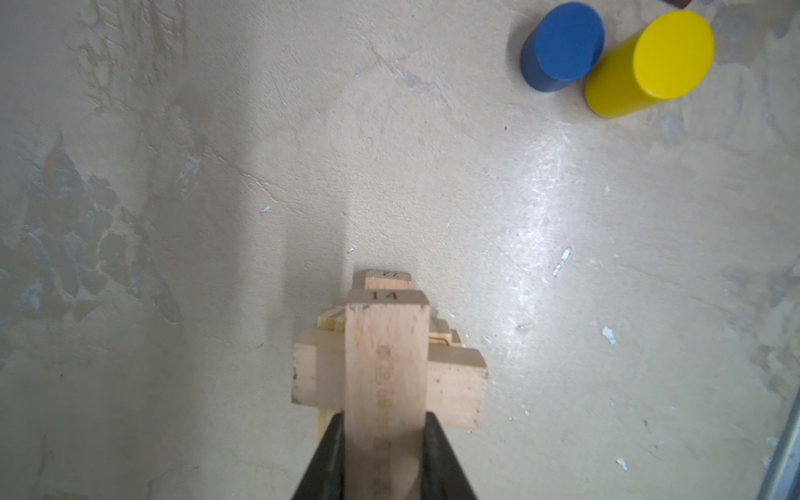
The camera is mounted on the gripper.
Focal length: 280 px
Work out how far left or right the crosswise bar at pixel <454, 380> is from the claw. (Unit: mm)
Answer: right 28
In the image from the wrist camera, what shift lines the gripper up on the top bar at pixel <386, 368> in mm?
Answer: right 1, then up 20
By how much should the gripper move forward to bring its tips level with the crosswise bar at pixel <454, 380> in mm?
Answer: 11
